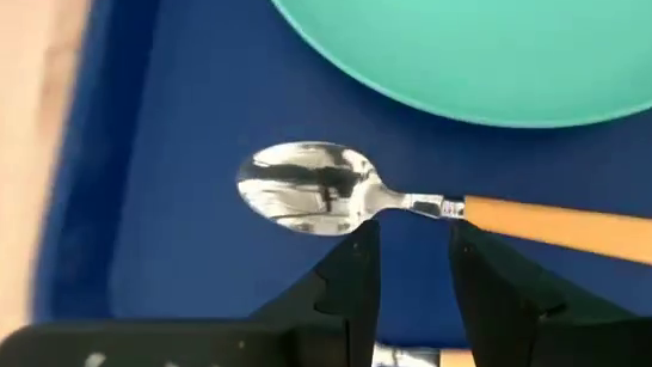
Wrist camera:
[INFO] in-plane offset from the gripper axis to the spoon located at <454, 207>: right: 0.021m, down: 0.021m
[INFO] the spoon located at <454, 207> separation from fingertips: 0.073m
